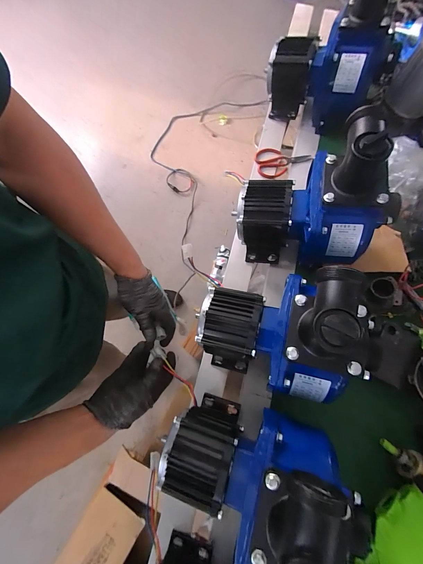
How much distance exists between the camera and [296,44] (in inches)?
25.48

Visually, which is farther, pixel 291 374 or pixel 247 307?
pixel 247 307

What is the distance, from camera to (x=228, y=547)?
1.603ft

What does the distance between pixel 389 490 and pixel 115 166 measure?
1.768 m

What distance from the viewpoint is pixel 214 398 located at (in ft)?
1.766

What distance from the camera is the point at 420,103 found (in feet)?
2.105

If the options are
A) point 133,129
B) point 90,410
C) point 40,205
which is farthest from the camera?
point 133,129

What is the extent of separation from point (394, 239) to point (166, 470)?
0.680 meters

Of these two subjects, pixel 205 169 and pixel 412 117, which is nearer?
pixel 412 117

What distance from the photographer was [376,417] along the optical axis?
0.526m

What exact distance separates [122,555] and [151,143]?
189.8 cm

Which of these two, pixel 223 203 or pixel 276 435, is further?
pixel 223 203

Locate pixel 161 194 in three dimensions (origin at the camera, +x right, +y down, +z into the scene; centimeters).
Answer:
(-29.2, -51.2, 150.4)

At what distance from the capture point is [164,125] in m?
1.680

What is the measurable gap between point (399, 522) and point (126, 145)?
1940mm

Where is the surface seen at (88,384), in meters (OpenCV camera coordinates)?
(-0.242, 0.202, 0.508)

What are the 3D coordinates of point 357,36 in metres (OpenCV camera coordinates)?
(0.303, -0.507, 0.533)

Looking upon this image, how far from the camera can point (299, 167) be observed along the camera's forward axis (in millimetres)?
710

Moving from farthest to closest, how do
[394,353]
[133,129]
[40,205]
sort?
[133,129], [394,353], [40,205]

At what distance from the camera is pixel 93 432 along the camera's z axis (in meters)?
0.378

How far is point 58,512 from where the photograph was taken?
3.154ft

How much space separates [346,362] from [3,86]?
496 millimetres

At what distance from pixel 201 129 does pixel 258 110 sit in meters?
0.365
